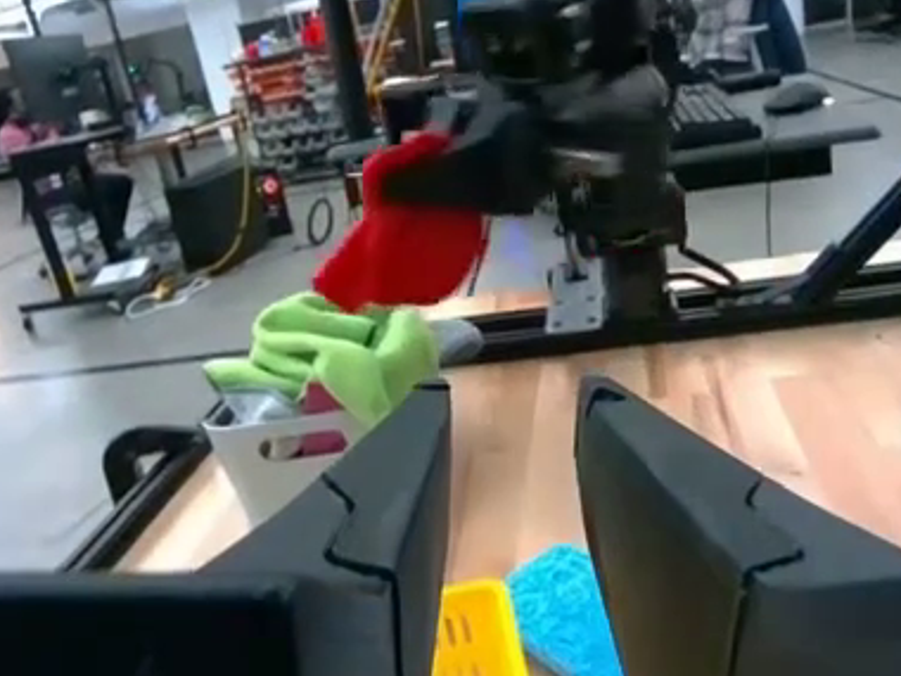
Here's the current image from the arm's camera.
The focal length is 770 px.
The left-right offset of the crumpled red cloth at 399,240 with respect to the end effector is 3.5 centimetres left.
Straight-line range from the fingertips to the bright green cloth at 335,354: 36.0 centimetres.
Depth-wise, along the approach, the crumpled red cloth at 399,240 lies in front of the fingers by 28.1 centimetres.
